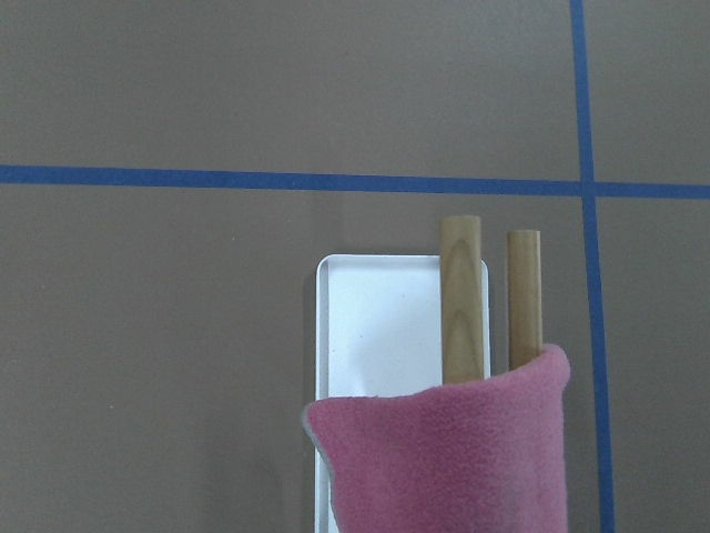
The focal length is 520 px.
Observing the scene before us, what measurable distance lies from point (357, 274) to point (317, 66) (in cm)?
13.1

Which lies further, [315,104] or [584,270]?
[584,270]

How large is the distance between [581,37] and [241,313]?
0.298m

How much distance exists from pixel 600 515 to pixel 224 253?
0.289 meters

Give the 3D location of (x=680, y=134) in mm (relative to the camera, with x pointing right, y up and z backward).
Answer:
(232, 96, -367)

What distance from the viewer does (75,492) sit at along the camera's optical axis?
274mm

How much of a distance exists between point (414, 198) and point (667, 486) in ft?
0.840

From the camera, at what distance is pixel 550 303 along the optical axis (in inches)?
13.26

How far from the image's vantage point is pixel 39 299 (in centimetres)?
27.8

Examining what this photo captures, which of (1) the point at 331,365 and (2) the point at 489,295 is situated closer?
(1) the point at 331,365

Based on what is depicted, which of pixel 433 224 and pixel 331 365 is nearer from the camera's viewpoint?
pixel 331 365

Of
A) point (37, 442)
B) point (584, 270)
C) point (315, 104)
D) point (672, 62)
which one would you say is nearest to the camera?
point (37, 442)

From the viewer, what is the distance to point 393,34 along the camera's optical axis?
331mm

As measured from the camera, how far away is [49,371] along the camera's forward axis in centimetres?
27.6

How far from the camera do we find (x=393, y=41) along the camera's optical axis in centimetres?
33.0

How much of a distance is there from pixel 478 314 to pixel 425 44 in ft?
0.729

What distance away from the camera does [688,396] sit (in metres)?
0.351

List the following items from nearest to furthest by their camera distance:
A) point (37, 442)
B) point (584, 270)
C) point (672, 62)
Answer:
point (37, 442) → point (584, 270) → point (672, 62)

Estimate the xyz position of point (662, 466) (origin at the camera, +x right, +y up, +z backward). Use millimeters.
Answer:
(205, -132, -343)

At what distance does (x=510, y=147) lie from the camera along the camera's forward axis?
0.340 m

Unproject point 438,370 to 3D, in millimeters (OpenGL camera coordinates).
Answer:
(51, -62, -317)

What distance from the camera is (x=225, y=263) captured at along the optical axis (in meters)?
0.299

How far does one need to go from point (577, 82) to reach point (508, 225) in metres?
0.115
